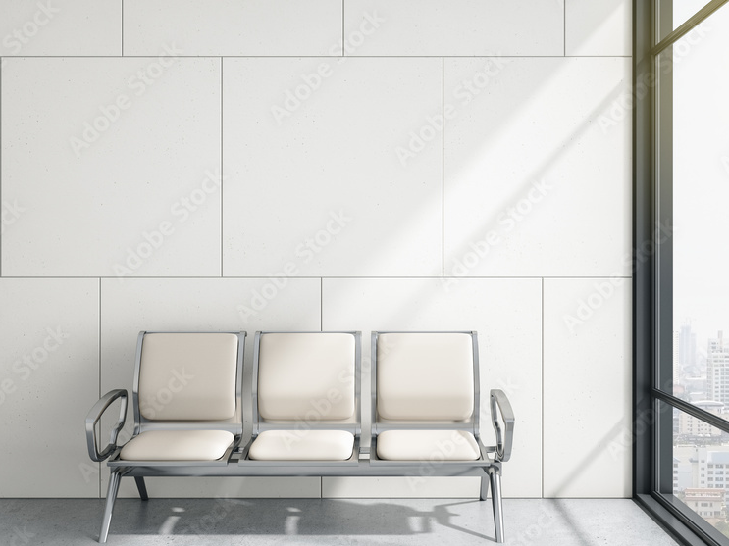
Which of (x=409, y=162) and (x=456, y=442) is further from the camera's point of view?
(x=409, y=162)

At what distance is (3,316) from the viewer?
11.9 feet

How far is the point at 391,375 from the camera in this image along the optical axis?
3.29 metres

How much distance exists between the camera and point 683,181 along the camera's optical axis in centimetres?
319

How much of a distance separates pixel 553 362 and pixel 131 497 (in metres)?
2.46

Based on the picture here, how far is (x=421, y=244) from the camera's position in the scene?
11.7 ft

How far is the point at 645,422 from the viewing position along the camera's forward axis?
3.54m

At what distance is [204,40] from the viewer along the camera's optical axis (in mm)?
3569

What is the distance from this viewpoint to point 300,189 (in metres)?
3.57

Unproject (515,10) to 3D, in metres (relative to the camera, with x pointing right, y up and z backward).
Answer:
(0.84, 1.46, -3.53)

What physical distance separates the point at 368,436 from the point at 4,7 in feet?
10.2

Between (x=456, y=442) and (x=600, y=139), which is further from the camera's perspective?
(x=600, y=139)

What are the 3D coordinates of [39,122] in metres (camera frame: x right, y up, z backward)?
(-1.79, 0.83, -3.59)

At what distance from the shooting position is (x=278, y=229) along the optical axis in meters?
3.57

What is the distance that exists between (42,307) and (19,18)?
1.60 m

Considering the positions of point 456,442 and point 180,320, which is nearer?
point 456,442

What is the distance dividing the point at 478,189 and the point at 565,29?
101 centimetres

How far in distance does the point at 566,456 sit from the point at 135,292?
2.56 meters

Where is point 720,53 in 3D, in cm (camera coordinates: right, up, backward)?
(159, 98, -281)

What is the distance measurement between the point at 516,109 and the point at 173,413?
2454mm

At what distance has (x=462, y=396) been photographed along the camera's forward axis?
128 inches
